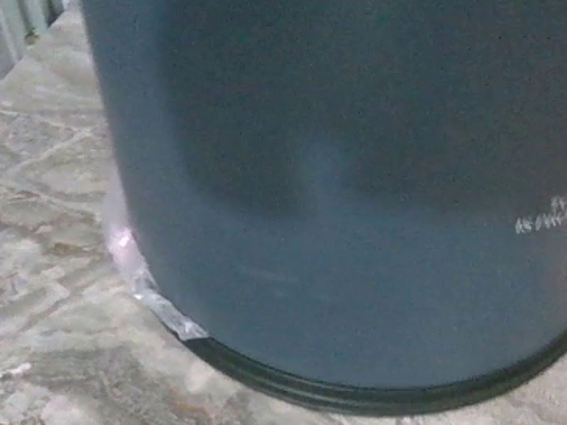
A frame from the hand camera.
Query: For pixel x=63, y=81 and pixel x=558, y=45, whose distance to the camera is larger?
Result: pixel x=63, y=81
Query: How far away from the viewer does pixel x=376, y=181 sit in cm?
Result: 16
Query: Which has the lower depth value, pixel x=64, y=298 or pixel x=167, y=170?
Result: pixel x=167, y=170
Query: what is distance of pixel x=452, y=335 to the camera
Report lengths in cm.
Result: 20
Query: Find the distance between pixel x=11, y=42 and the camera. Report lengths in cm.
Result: 47
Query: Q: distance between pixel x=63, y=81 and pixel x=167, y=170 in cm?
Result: 25
